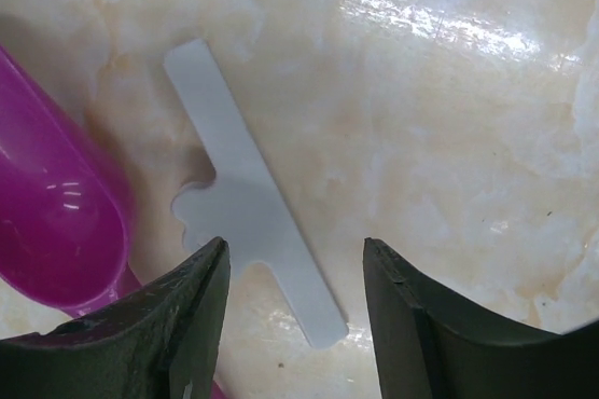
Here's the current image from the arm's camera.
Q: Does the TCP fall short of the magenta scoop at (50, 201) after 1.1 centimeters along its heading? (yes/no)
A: Yes
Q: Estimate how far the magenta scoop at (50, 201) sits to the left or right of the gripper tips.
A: I'd say 4.1 inches left.
